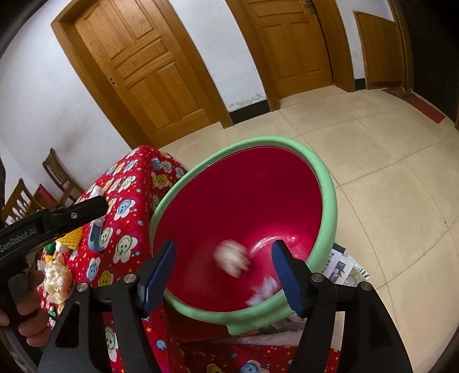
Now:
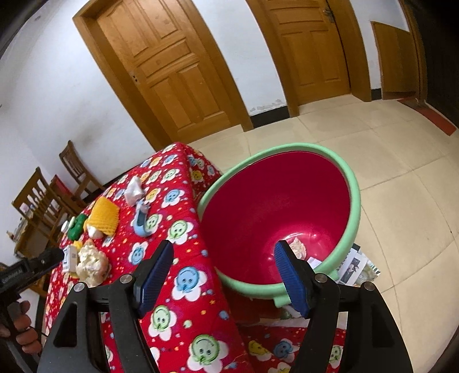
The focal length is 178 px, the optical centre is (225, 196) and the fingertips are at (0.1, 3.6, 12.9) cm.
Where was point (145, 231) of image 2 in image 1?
[97, 246]
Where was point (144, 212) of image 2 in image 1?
[99, 226]
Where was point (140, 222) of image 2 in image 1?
[93, 237]
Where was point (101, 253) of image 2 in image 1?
[64, 269]
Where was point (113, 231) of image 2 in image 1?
[76, 245]
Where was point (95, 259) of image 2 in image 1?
[58, 275]
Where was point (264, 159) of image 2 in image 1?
[225, 158]
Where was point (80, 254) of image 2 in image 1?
[45, 270]
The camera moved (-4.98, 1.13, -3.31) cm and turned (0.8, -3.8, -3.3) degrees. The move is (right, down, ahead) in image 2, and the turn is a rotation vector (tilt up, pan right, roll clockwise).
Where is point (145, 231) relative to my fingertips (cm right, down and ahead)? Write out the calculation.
In image 1: (97, 246)
Lens distortion: too large to triangulate
Depth ~ 22.4 cm
Right of the camera ~ -11.1 cm
Down from the camera ~ 4.7 cm
Offset = (right, down, depth) - fingertips = (-11.1, 4.7, 22.4) - (0.1, 3.6, 12.9) = (-11.2, 1.1, 9.5) cm
Between the fingers? no
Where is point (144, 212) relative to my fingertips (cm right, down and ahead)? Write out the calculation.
In image 1: (99, 226)
Lens distortion: too large to triangulate
Depth ~ 26.2 cm
Right of the camera ~ -13.0 cm
Down from the camera ~ 2.6 cm
Offset = (right, down, depth) - fingertips = (-13.0, 2.6, 26.2) - (0.1, 3.6, 12.9) = (-13.1, -1.0, 13.3) cm
Between the fingers? no
